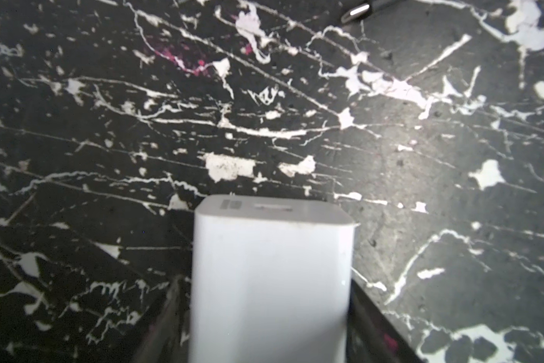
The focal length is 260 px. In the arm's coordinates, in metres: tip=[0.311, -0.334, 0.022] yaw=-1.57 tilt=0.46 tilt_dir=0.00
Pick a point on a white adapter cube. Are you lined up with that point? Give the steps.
White adapter cube: pixel (270, 246)
Where the gripper would land: (264, 293)
Offset right in the picture: about 0.002 m
Offset up in the picture: about 0.024 m
Picture right, in the arm's axes = (cos(yaw), sin(yaw)) = (cos(-1.57), sin(-1.57)) = (0.001, -1.000)
Picture up, in the arm's axes = (-sin(yaw), cos(yaw)) = (1.000, 0.001)
Move = offset right * picture right + offset up * picture up = 0.002 * (0.001, -1.000) + 0.024 * (1.000, 0.001) = (0.024, -0.002) m
Goal = tip + move = (0.311, -0.334) + (0.024, -0.002) = (0.335, -0.336) m
Length of the move = sqrt(0.024^2 + (-0.002)^2) = 0.024 m
Lined up (within 0.02 m)? 0.024 >= 0.02, so no
